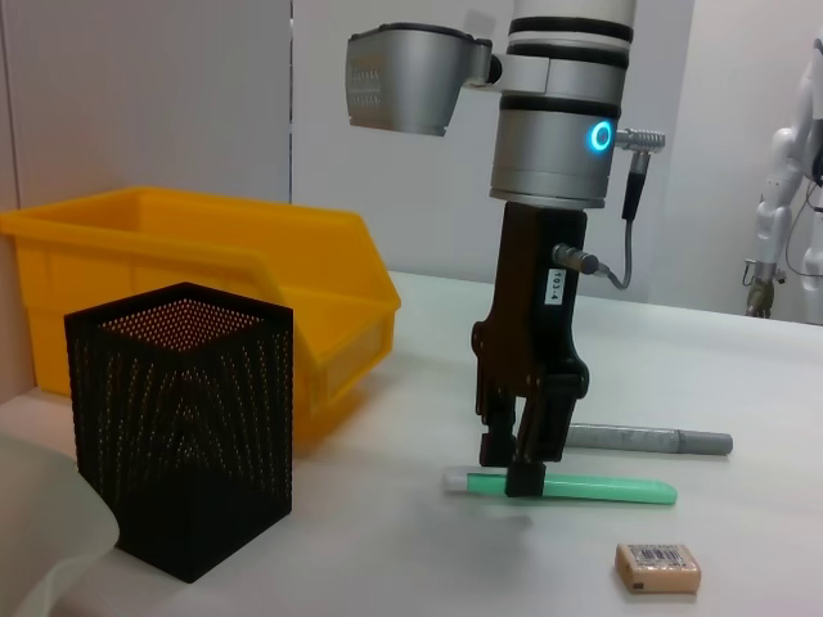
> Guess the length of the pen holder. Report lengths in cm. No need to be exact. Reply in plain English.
close to 14 centimeters
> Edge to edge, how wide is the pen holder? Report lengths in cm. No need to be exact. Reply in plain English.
10 centimeters
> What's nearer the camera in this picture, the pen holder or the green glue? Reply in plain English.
Pretty sure it's the pen holder.
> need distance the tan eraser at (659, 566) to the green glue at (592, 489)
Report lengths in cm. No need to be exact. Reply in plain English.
7 centimeters
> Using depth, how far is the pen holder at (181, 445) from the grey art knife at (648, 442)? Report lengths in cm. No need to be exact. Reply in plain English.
29 centimeters
